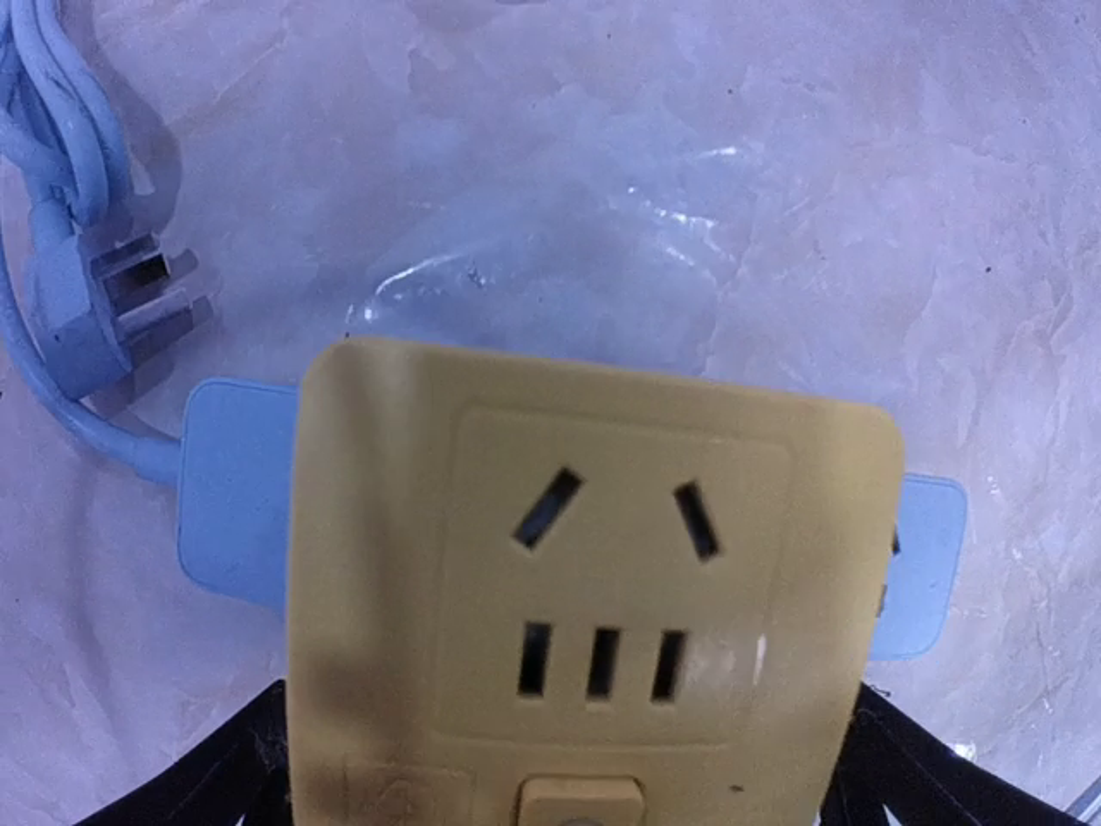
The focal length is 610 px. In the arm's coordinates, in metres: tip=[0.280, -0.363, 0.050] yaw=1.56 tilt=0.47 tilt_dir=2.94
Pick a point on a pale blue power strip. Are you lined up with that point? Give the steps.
Pale blue power strip: pixel (238, 422)
Where the gripper would land: (540, 629)
Offset right in the picture ≈ -0.059 m
Offset up in the picture ≈ 0.049 m
Picture right, in the arm's axes = (cos(yaw), sin(yaw)) = (cos(1.56), sin(1.56)) = (0.011, 1.000)
Picture up, in the arm's axes = (-sin(yaw), cos(yaw)) = (-1.000, 0.011)
Move = offset right · picture right + offset up · picture up = -0.059 · (0.011, 1.000) + 0.049 · (-1.000, 0.011) = (-0.050, -0.058) m
Target = tip + move = (0.280, -0.363) + (-0.050, -0.058) = (0.230, -0.421) m
Distance to move = √((-0.050)² + (-0.058)²) = 0.077 m
Lined up (within 0.02 m)? 0.077 ≥ 0.02, so no
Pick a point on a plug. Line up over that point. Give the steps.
Plug: pixel (109, 308)
Where the gripper would land: (540, 629)
Offset right in the picture ≈ -0.095 m
Offset up in the picture ≈ 0.075 m
Picture right, in the arm's axes = (cos(yaw), sin(yaw)) = (cos(1.56), sin(1.56)) = (0.011, 1.000)
Picture up, in the arm's axes = (-sin(yaw), cos(yaw)) = (-1.000, 0.011)
Move = offset right · picture right + offset up · picture up = -0.095 · (0.011, 1.000) + 0.075 · (-1.000, 0.011) = (-0.076, -0.094) m
Target = tip + move = (0.280, -0.363) + (-0.076, -0.094) = (0.204, -0.457) m
Distance to move = √((-0.076)² + (-0.094)²) = 0.121 m
Lined up already (within 0.02 m)? 0.121 ≥ 0.02, so no
